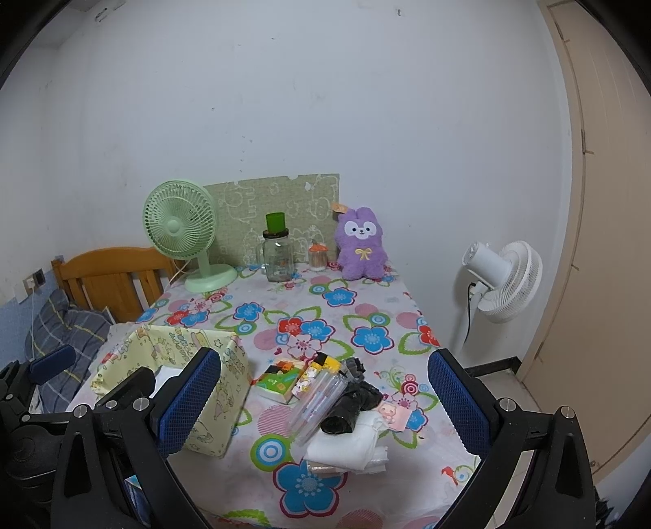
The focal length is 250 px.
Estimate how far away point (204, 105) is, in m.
0.589
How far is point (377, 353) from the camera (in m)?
0.420
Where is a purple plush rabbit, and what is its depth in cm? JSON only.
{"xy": [360, 243], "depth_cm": 67.5}
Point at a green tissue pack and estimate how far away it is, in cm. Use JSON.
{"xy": [279, 381], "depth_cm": 34.0}
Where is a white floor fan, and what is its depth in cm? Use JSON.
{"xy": [505, 280], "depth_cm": 63.3}
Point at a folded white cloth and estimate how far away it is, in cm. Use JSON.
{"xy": [348, 446], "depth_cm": 22.8}
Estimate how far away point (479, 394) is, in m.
0.073
